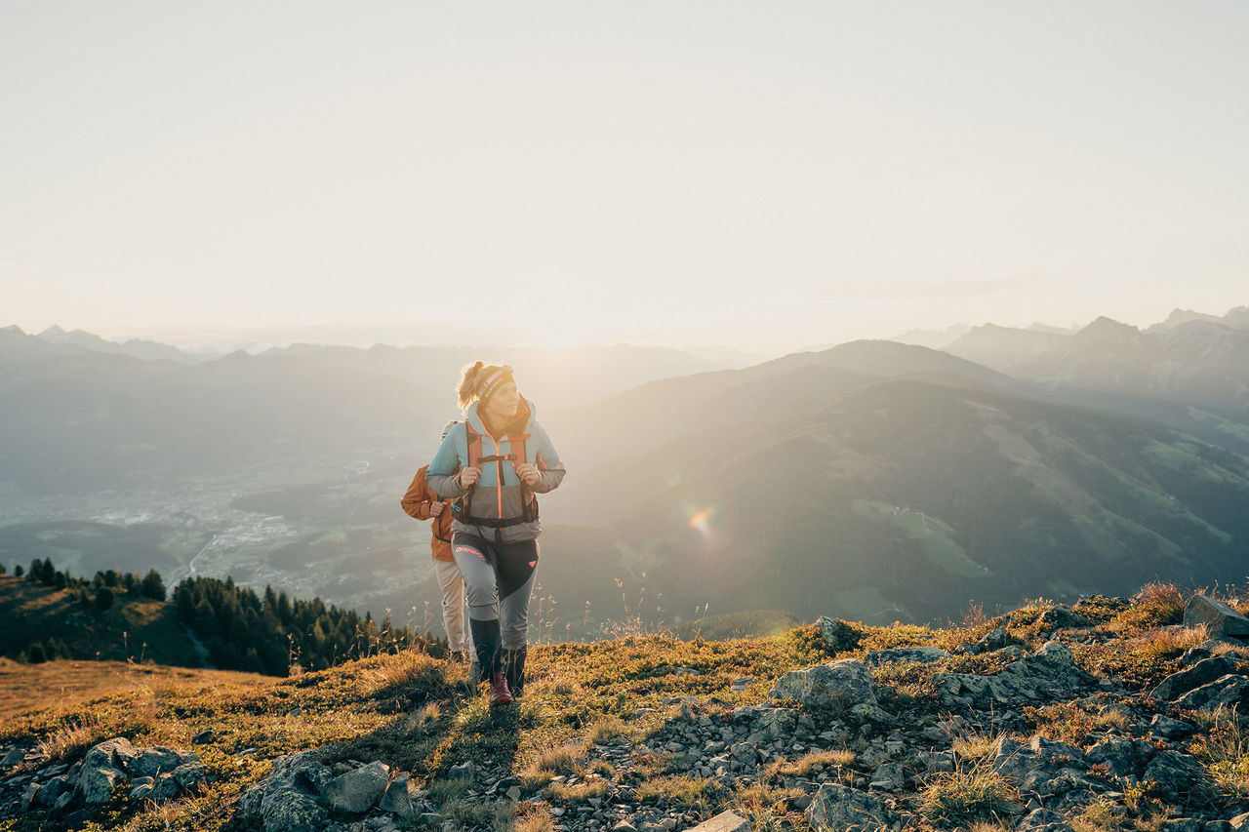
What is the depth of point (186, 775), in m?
5.57
